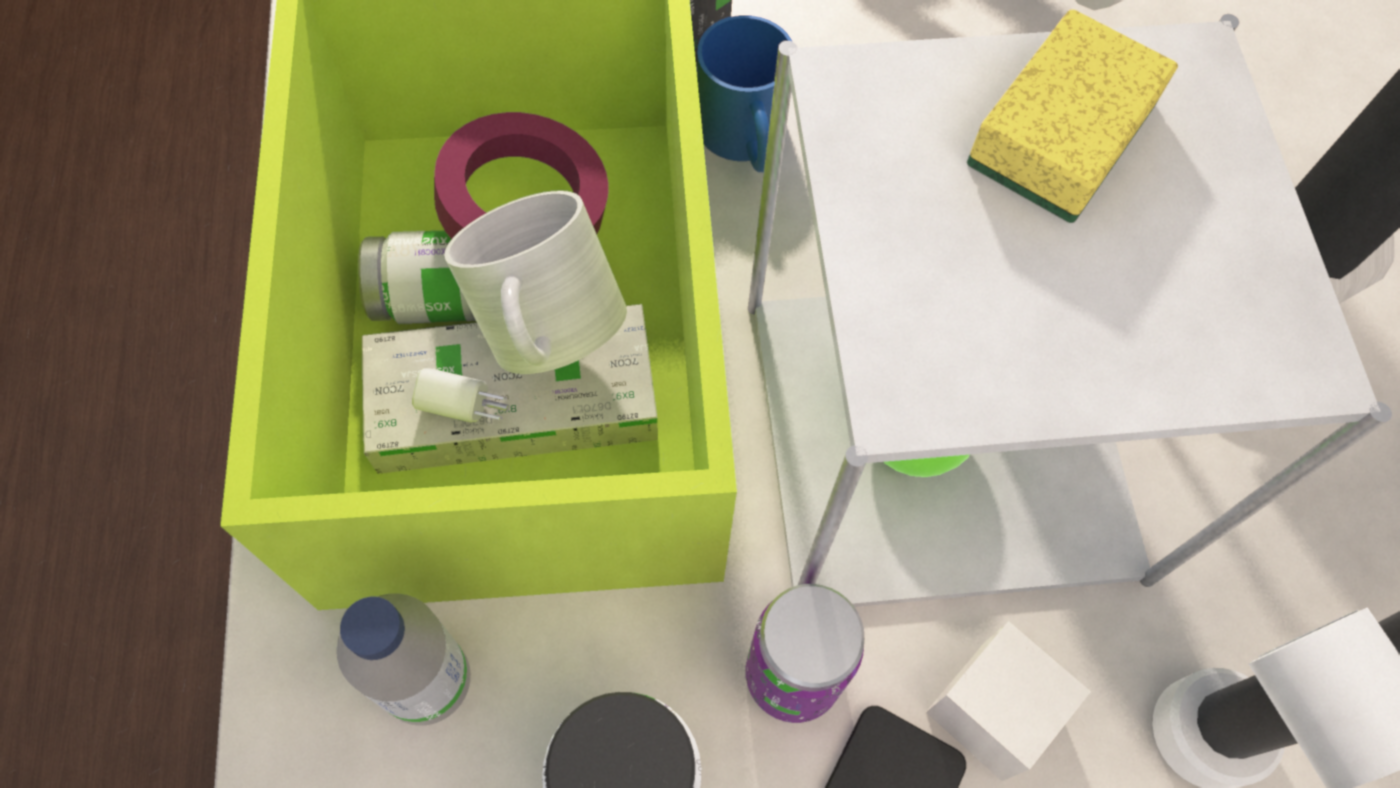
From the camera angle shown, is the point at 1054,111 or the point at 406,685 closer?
the point at 1054,111

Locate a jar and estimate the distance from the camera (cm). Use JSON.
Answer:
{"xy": [804, 652], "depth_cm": 60.4}

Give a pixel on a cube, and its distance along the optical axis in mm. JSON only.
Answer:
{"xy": [1008, 703], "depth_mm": 645}

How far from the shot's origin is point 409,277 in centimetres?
75.0

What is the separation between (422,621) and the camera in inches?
23.90

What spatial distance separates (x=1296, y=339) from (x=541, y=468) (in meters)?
0.46

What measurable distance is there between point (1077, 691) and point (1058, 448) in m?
0.18

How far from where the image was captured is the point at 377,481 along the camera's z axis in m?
0.75

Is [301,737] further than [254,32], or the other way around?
[254,32]

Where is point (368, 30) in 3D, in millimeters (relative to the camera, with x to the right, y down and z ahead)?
(-225, -247, 767)

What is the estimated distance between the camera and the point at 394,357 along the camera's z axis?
2.461 ft

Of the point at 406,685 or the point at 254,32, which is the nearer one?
the point at 406,685

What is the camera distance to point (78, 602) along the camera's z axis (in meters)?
1.36

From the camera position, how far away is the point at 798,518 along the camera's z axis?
0.74 meters

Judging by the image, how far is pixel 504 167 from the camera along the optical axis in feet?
2.83

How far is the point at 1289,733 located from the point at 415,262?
1.920 feet

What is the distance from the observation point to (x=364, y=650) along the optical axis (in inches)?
22.40

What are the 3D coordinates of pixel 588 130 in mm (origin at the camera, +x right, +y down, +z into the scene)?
(-87, -206, 880)

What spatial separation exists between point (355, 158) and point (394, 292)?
14.7cm
